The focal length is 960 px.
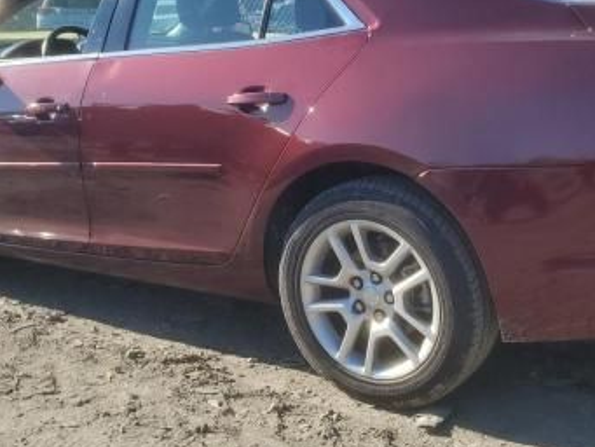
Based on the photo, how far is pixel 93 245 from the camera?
3853 mm

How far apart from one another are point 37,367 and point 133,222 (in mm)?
644

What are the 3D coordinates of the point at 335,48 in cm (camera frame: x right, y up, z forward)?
(13, 57, 310)

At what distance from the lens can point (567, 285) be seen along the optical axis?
2.75 meters

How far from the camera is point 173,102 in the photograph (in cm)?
345

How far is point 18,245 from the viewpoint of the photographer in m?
4.16

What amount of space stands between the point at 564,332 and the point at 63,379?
1803mm

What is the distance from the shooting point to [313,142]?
10.1ft

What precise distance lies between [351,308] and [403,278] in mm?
239

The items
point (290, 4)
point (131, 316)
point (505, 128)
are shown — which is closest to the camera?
point (505, 128)

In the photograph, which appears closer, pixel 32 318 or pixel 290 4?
pixel 290 4

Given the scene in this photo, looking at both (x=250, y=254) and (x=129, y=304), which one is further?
(x=129, y=304)

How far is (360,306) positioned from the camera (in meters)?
3.18

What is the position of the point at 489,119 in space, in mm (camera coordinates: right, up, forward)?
(557, 301, 2747)

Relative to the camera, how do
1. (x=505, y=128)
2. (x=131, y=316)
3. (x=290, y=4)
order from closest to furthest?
(x=505, y=128)
(x=290, y=4)
(x=131, y=316)

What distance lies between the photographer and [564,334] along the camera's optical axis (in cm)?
283

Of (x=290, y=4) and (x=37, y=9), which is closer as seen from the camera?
(x=290, y=4)

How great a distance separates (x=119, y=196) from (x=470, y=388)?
1.49m

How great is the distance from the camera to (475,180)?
278 cm

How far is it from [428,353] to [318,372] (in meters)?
0.50

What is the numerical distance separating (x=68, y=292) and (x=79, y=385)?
45.5 inches

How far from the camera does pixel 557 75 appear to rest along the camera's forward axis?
2.67 m

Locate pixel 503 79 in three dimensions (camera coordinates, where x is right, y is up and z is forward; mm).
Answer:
(597, 417, 2739)
